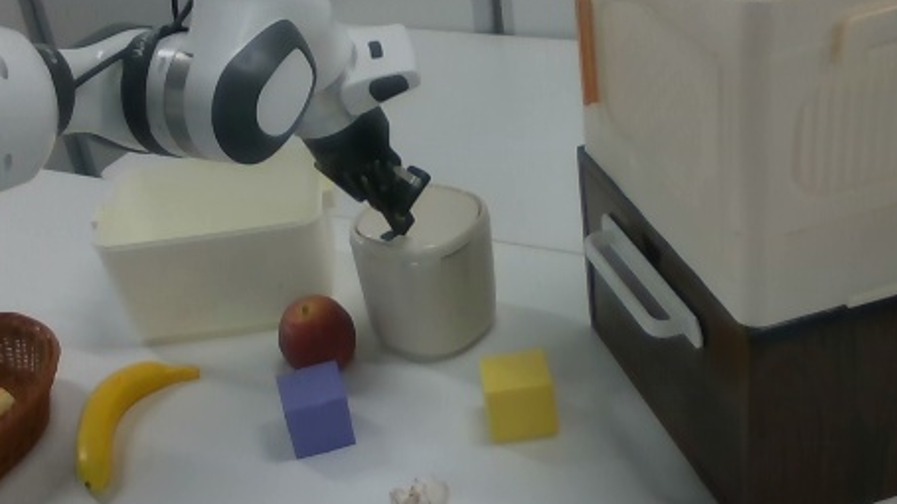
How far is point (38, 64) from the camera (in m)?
0.711
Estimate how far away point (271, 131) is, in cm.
89.2
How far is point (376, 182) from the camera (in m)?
1.086
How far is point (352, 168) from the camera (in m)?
1.046
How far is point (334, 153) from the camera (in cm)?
102.9
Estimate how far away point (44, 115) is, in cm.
70.8
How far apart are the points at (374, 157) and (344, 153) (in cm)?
2.9
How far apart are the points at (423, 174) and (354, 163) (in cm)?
6.7
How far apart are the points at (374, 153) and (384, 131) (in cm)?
2.1
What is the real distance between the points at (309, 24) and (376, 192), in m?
0.208
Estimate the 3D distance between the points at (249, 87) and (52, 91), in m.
0.178
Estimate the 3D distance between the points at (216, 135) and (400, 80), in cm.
18.2
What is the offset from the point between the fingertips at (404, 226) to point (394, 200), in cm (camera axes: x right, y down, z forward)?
-0.7, -2.1, -4.8
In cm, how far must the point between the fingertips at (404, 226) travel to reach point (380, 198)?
7.5
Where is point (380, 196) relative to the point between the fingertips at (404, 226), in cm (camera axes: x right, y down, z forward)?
-1.9, -2.3, -7.1
